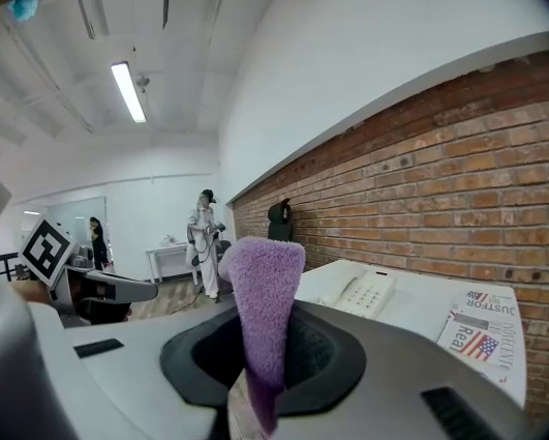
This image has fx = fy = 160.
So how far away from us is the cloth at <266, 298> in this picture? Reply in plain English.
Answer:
The distance from the camera to the cloth at <266, 298> is 0.073m.
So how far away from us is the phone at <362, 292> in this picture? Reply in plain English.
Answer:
The distance from the camera to the phone at <362, 292> is 0.403m.
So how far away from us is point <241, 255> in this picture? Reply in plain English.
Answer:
The distance from the camera to point <241, 255> is 0.083m.
